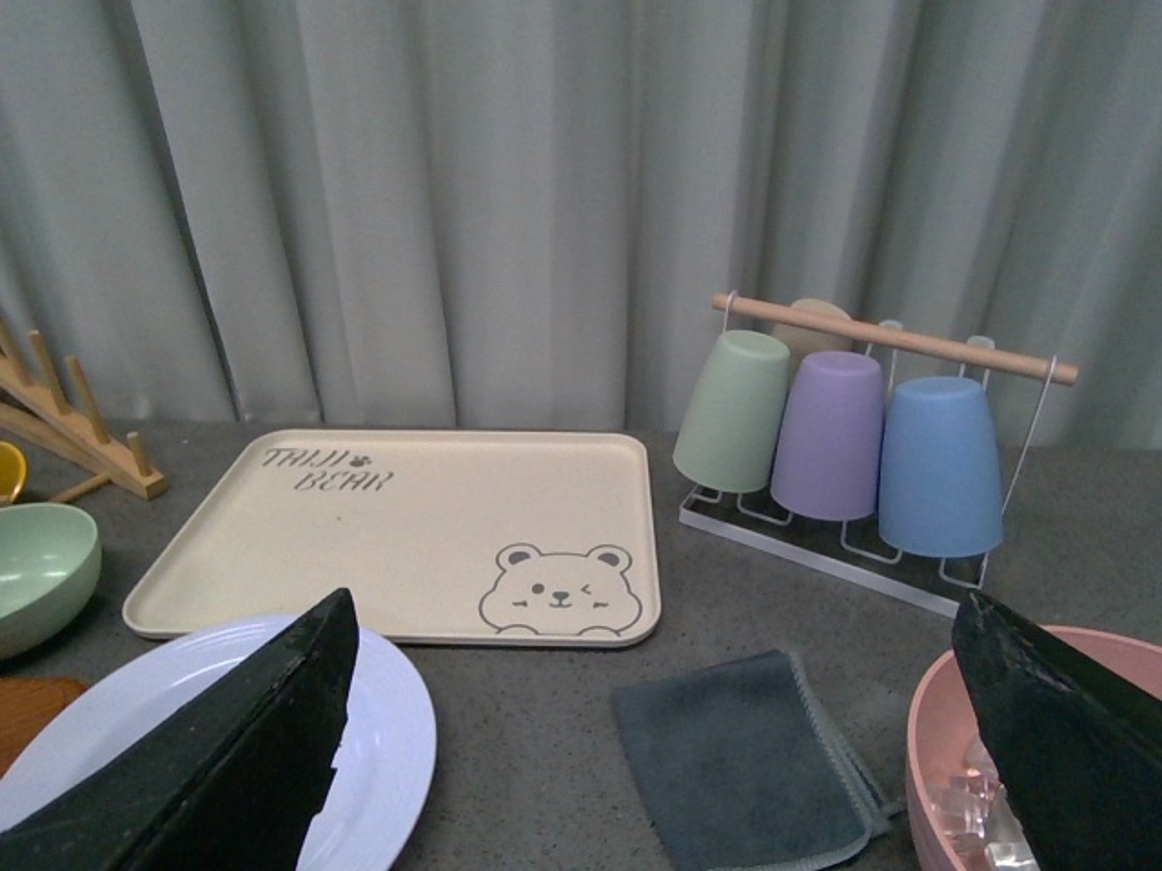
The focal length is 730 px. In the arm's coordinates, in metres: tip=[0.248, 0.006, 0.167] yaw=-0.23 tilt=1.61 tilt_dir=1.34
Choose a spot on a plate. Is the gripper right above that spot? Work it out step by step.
Plate: at (391, 717)
Where the gripper would land: below the image
Error right in the image ≈ -0.121 m
Error up in the image ≈ 0.211 m
Image right, in the arm's axes = (cos(yaw), sin(yaw)) = (cos(-0.23), sin(-0.23)) = (0.974, -0.228)
Image up, in the arm's axes = (-sin(yaw), cos(yaw)) = (0.228, 0.974)
Move = error right × image right + error up × image up = -0.121 × (0.974, -0.228) + 0.211 × (0.228, 0.974) = (-0.070, 0.233) m
New position = tip + move = (0.248, 0.006) + (-0.070, 0.233) = (0.178, 0.239) m
Length of the move = √((-0.070)² + 0.233²) = 0.243 m
Lined up (within 0.02 m)? 0.243 ≥ 0.02, so no
